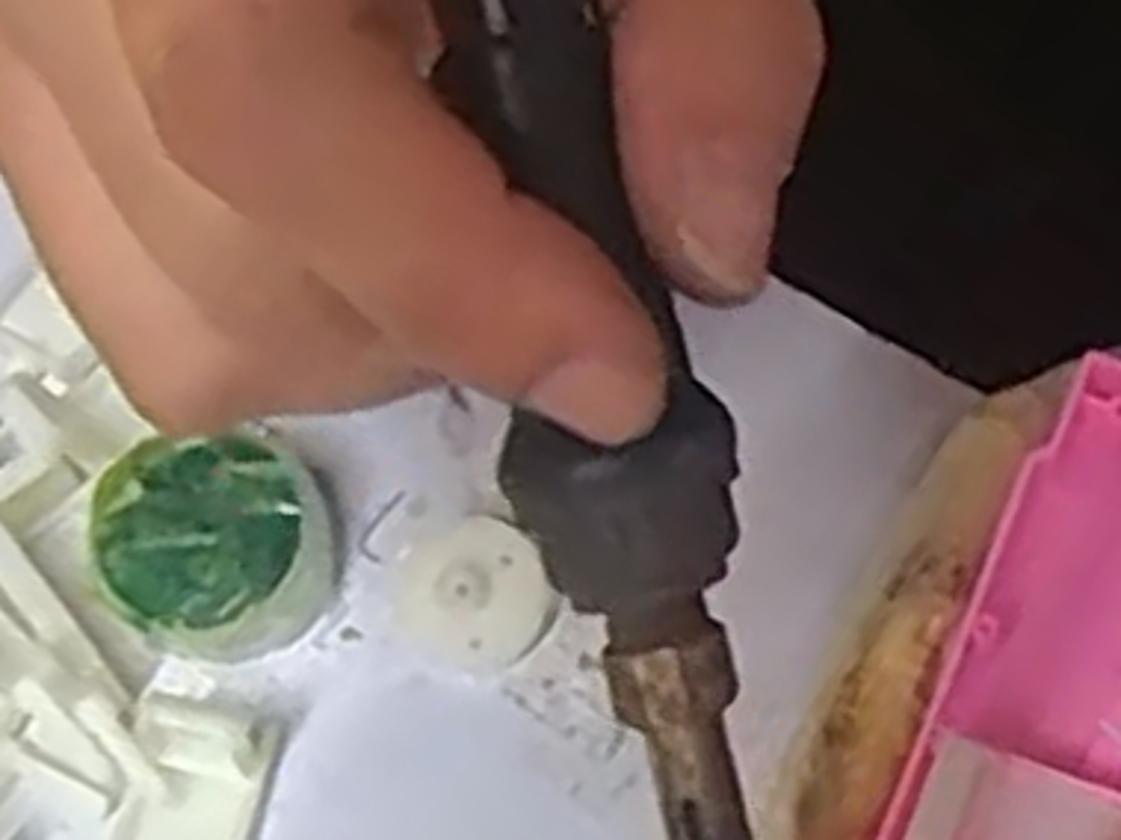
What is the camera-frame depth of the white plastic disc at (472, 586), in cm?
28.4
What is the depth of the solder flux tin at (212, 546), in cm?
27.9
